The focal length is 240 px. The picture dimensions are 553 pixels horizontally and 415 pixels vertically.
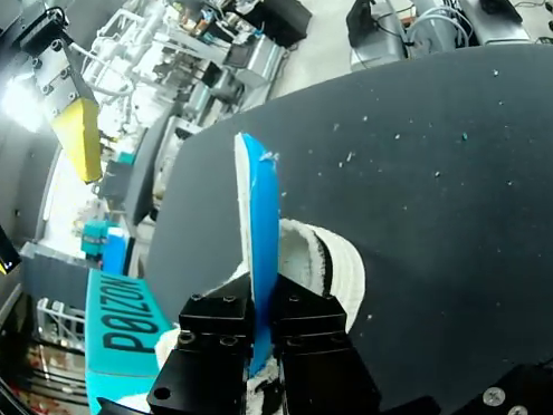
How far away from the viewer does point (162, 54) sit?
3.078m

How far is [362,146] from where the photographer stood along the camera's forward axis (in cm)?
17.9

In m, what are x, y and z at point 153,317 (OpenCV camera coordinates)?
(-0.224, 0.210, 0.363)

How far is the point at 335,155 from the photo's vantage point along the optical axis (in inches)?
7.80

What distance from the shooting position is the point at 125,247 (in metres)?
1.109

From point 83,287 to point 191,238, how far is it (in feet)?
5.039

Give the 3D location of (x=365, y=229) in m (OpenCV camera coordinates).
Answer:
(0.064, 0.016, 0.160)

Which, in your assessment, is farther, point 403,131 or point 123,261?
point 123,261

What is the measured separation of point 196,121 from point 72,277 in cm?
243.3

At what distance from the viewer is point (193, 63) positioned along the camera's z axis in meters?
3.258

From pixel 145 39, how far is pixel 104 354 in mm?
1831

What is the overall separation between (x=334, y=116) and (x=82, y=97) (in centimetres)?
20.4

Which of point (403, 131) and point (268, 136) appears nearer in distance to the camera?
point (403, 131)

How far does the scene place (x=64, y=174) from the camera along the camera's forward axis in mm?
3486

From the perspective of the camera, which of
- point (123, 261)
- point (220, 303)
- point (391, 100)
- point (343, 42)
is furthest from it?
point (343, 42)

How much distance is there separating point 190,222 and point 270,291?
0.335 m

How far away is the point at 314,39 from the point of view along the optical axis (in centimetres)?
156.9

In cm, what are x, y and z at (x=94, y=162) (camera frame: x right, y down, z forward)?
(-8.1, -1.9, 8.1)

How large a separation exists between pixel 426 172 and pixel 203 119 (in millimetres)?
3174

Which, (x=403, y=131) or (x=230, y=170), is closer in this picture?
(x=403, y=131)

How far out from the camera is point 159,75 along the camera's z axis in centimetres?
298.7

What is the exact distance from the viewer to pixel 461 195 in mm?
112

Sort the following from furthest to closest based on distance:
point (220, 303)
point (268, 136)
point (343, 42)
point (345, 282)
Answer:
point (343, 42) > point (268, 136) > point (345, 282) > point (220, 303)
